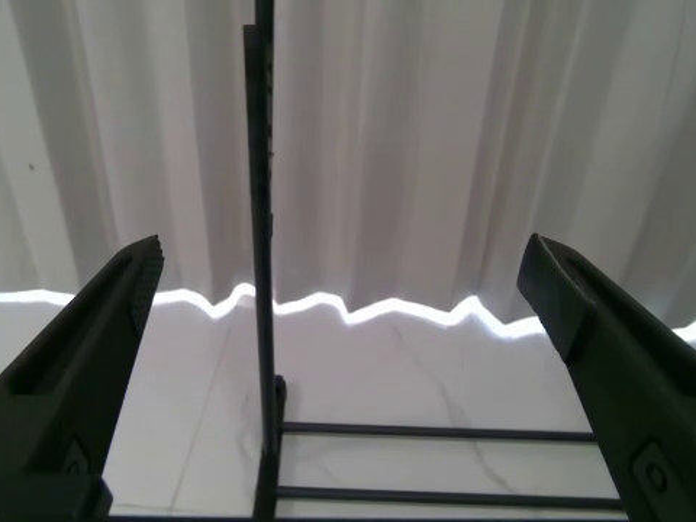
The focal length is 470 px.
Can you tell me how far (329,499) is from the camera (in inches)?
32.35

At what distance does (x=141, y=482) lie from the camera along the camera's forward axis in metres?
0.81

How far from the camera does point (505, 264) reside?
117.4 centimetres

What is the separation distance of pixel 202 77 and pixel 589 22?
73.5 centimetres

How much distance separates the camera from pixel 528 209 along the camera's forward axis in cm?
108.7

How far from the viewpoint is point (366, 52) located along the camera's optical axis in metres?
0.92

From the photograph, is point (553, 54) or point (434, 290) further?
point (434, 290)

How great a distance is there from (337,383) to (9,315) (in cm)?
87.3

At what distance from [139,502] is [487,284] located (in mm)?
905

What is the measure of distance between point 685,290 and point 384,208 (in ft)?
2.51

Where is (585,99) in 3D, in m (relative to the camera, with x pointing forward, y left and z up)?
(0.960, -0.460, 0.315)

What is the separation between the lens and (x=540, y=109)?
38.42 inches

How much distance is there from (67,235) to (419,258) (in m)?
0.89

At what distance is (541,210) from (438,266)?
0.857ft

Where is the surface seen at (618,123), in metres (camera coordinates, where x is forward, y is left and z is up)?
(0.985, -0.535, 0.273)

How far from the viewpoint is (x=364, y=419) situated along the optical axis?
3.208ft

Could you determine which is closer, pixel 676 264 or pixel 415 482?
pixel 415 482

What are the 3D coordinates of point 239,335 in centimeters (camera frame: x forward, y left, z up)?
(113.7, 26.7, -18.5)

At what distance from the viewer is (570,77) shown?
36.98 inches

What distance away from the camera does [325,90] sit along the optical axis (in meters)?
0.95

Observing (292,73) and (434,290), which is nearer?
(292,73)
